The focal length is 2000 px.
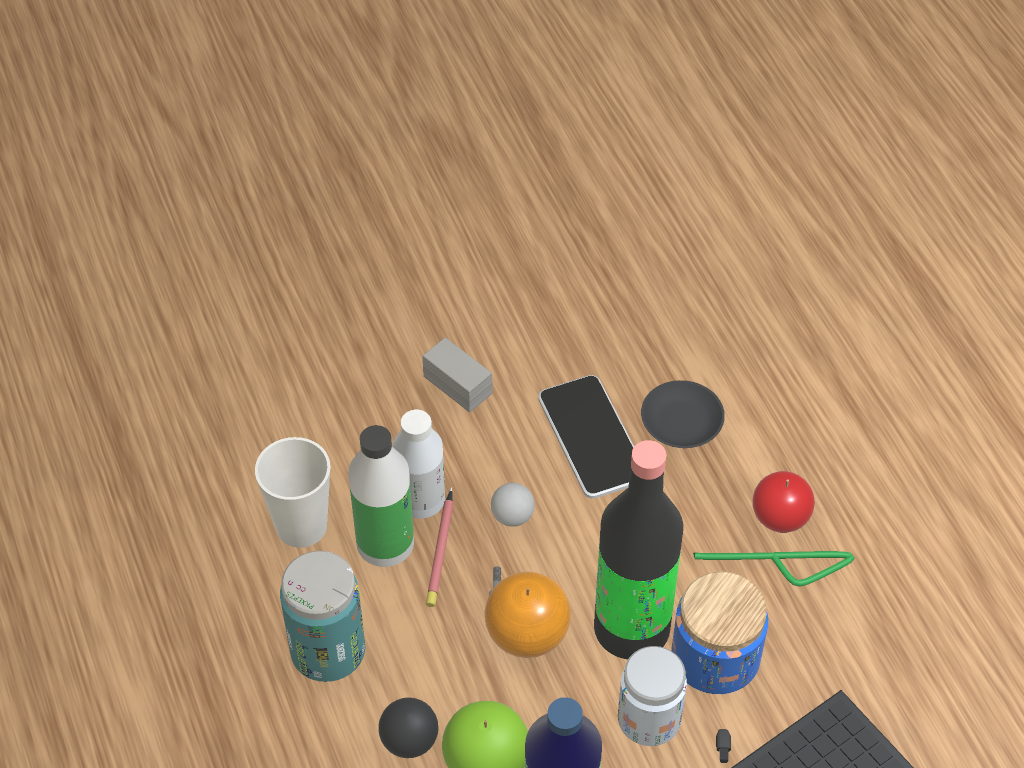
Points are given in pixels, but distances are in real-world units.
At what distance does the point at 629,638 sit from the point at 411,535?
25.0 cm

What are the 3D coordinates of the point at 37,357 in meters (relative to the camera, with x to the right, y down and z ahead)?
(-0.518, -0.029, 2.186)

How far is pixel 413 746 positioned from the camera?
6.119 ft

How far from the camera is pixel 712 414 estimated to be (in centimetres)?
213.2

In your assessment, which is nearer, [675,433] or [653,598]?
[653,598]

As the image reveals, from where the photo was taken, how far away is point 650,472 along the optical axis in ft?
5.713

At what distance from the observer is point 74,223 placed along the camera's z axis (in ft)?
7.549

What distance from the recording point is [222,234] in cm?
229.1

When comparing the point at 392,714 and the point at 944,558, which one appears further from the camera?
the point at 944,558

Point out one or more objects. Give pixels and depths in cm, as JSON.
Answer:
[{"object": "bottle", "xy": [638, 559], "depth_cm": 181.5}, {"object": "phone", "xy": [589, 434], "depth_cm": 211.5}]

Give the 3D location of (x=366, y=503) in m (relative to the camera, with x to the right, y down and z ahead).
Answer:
(-0.141, 0.116, 1.937)

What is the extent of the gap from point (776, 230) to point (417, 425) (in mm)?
560

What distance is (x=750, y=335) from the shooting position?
2.205m

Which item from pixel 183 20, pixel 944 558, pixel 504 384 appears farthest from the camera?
pixel 183 20

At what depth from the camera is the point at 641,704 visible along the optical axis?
1.848 meters

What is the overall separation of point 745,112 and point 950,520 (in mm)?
605

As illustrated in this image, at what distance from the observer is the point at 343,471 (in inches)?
82.56

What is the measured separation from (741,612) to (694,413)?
0.312 metres
